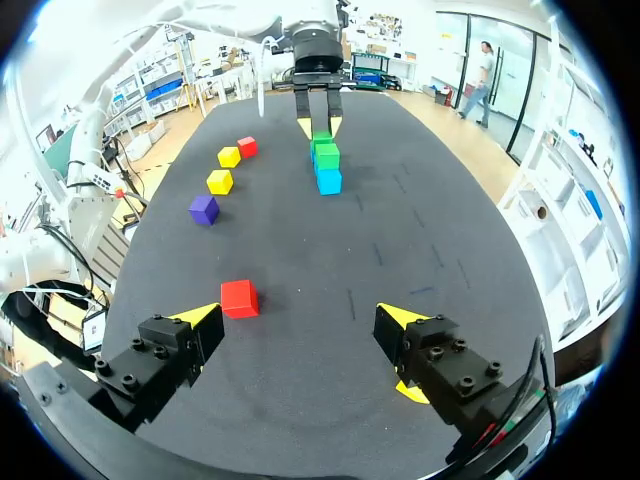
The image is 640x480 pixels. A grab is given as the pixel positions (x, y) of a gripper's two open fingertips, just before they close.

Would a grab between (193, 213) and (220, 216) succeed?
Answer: Yes

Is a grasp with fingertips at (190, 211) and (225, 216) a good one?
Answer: Yes

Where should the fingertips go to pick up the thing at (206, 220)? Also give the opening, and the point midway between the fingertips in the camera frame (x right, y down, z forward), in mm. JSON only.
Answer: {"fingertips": [[201, 227], [218, 202]], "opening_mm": 52, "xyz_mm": [-141, -27, 288]}

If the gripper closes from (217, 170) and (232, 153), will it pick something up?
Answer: Yes

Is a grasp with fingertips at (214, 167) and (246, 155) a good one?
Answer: No

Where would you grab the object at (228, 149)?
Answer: [[214, 161], [247, 161]]

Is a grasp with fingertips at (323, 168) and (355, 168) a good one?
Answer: No

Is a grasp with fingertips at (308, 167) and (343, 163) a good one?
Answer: Yes

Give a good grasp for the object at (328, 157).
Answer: [[310, 170], [344, 168]]

